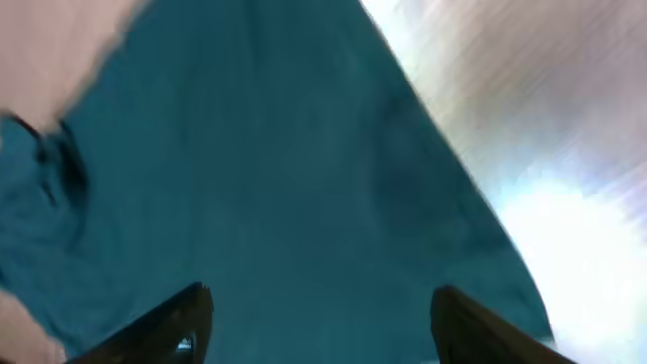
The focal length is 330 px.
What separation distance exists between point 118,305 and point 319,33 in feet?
1.258

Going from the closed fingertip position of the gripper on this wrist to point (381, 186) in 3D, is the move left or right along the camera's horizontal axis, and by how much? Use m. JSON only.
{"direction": "right", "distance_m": 0.046}

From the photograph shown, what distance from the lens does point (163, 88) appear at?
10.44 inches

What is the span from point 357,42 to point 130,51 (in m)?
0.183

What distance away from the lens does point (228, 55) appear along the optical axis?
241 mm

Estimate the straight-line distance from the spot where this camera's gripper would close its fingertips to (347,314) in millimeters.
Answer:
224

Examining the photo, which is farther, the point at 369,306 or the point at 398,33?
the point at 369,306

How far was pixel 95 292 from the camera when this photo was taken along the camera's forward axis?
390 mm

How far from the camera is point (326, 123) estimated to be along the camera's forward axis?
0.240 m

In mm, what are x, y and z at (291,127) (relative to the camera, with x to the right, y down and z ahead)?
(-22, -40, 249)

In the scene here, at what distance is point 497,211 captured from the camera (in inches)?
9.05

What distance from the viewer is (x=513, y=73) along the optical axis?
197 mm

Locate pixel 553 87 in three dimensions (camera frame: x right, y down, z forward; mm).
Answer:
(139, -56, 194)

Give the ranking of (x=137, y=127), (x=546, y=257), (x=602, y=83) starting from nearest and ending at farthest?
(x=602, y=83), (x=546, y=257), (x=137, y=127)

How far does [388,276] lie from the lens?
0.273 m

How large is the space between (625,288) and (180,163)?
0.352 metres

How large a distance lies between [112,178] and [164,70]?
0.422 ft

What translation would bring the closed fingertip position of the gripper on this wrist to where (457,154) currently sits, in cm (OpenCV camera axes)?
(9.4, -5.3, 12.8)

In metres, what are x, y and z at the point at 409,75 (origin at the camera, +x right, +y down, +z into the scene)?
(0.058, -0.069, 0.213)

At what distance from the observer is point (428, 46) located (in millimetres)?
205

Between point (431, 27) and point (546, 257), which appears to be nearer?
point (431, 27)

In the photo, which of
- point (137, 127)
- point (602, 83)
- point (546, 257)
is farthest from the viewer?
point (137, 127)

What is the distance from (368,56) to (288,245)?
0.167m

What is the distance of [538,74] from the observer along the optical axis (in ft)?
0.637

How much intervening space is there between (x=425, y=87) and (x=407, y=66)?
0.018 m

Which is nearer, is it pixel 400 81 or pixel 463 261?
pixel 400 81

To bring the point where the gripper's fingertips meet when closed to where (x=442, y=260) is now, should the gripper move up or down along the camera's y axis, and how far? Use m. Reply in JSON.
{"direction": "down", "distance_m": 0.027}
